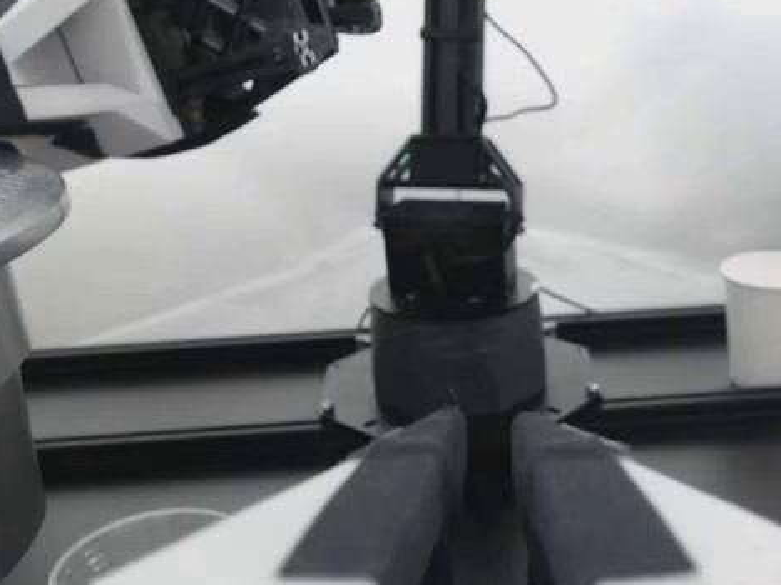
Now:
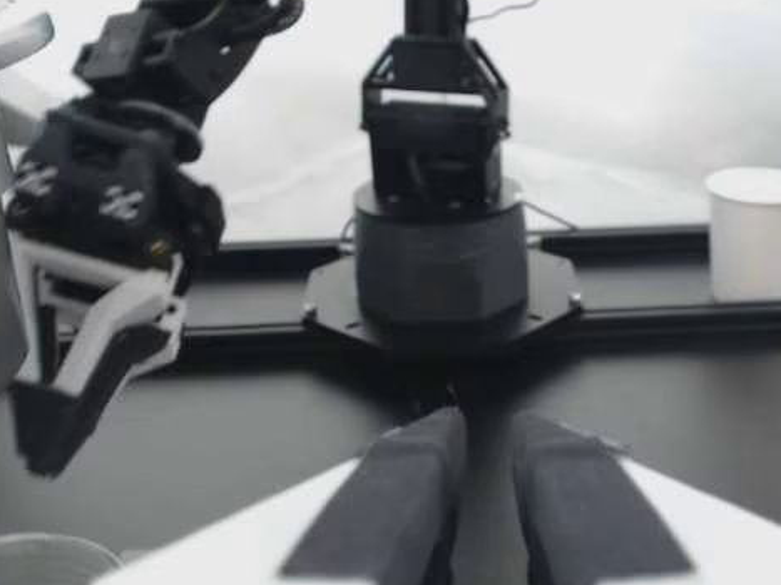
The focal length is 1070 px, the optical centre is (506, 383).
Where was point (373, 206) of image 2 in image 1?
[389, 303]
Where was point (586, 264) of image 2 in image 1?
[603, 351]
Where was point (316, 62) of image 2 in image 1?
[331, 153]
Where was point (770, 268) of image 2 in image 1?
out of view
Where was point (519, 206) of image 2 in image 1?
[536, 297]
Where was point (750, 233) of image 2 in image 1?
[767, 318]
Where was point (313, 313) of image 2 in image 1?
[331, 410]
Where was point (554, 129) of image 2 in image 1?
[567, 212]
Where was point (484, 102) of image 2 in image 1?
[500, 197]
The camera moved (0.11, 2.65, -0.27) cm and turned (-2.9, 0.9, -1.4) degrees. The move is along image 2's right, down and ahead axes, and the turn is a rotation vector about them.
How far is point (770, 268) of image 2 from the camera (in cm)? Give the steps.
Same point in image 1: out of view, so can't triangulate
Estimated depth ≈ 75.4 cm
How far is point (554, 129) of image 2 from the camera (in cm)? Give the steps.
Same point in image 1: (567, 212)
Lens distortion: small
Corrected for the turn = (567, 212) rotated by (2.9, -0.9, 1.4) degrees = (556, 157)
Disparity in y = 157 - 129 = 28 px
Pixels from centre = 157 - 383 = -226 px
Depth = (focal length · move down - pixels from centre · move ahead) / disparity = (1070 · 2.65 - (-226) · (-0.27)) / 28 = (2835.5 - 61.02) / 28 = 2774.48 / 28 = 99.1 cm
